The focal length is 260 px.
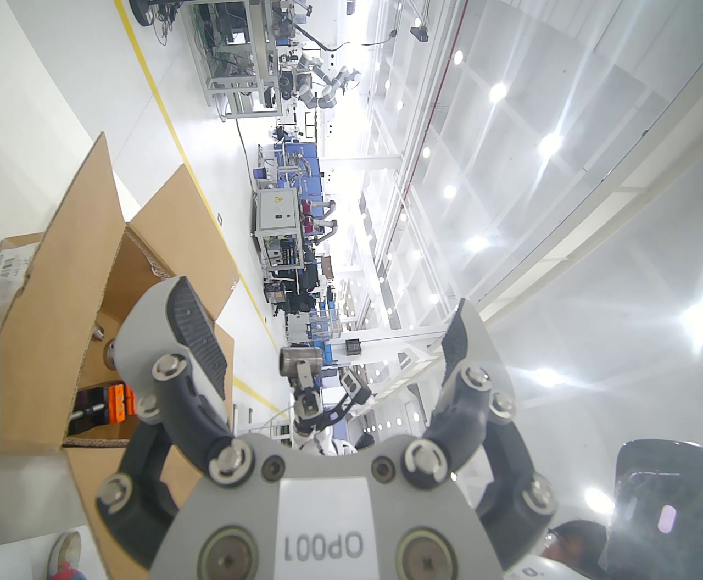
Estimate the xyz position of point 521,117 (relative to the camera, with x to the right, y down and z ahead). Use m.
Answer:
(2.514, -2.254, 3.329)

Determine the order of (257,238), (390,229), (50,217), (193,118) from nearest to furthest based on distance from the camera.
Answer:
1. (50,217)
2. (193,118)
3. (257,238)
4. (390,229)

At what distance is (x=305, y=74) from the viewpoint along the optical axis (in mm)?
3468

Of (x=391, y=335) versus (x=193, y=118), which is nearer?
(x=193, y=118)

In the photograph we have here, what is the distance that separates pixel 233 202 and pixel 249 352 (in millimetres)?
2068

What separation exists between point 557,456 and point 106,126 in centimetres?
541.8

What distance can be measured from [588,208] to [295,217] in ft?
13.196

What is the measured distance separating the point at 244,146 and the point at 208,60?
1.597 m

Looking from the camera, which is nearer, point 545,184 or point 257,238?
point 545,184

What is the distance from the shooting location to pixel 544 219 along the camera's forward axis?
3258 millimetres

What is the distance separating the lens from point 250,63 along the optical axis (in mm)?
3129

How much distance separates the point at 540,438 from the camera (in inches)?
133.18

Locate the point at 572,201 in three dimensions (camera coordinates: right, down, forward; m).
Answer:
(2.776, -0.980, 2.890)

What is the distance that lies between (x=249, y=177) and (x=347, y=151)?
3345 millimetres

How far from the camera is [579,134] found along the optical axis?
267.6 cm

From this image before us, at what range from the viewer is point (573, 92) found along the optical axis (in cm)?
262.8

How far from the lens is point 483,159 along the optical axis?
13.449 ft

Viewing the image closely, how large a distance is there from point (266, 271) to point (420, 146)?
4.203 m

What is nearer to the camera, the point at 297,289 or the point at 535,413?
the point at 535,413

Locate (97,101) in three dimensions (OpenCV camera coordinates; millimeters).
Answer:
(-1212, -941, 1224)

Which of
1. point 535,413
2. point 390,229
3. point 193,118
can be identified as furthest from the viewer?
point 390,229

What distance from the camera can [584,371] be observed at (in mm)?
2814

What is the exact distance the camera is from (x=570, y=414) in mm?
2972
